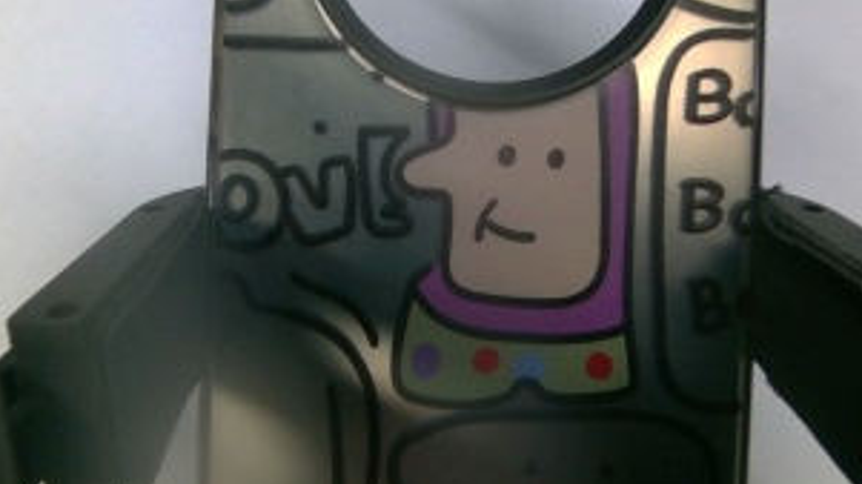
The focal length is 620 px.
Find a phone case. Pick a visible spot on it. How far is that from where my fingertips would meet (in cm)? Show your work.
Where the fingertips would meet: pixel (466, 216), depth ≈ 11.2 cm
Phone case: pixel (482, 365), depth ≈ 7.7 cm
Forward = object depth - fingertip depth = 7.7 - 11.2 = -3.5 cm
Right of the fingertips ≈ -0.1 cm
Down from the fingertips ≈ 1.6 cm
Straight-line distance = √(forward² + right² + down²) = √((-3.5)² + (-0.1)² + 1.6²) = 3.8 cm
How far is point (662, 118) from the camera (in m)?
0.076
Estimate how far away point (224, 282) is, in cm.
7.8
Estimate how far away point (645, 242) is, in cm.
7.6
